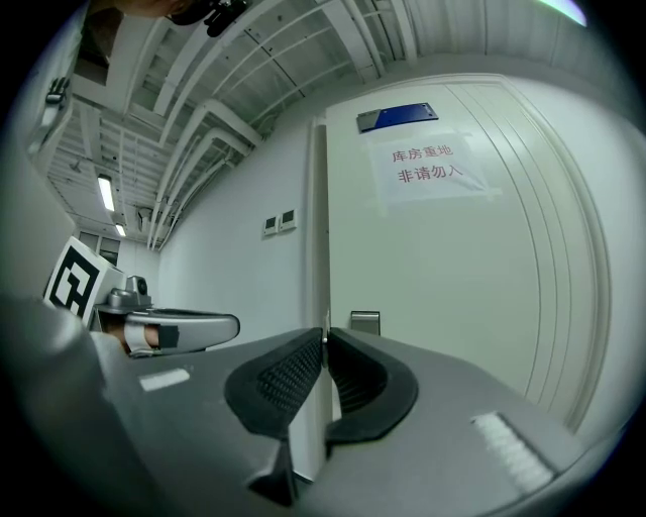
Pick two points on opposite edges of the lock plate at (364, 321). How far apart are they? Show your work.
Physical size ≈ 6.9 cm
Edges: (350, 323), (380, 323)
Size in the image = 380 - 350 = 30 px
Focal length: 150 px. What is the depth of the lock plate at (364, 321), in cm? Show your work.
Depth = focal length · physical size / size in the image = 150 · 6.9 / 30 = 34.5 cm
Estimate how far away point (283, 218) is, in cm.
63.2
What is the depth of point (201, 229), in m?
1.165
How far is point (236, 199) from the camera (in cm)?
90.4
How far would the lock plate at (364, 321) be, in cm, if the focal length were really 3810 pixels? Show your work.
Depth = focal length · physical size / size in the image = 3810 · 6.9 / 30 = 876.3 cm
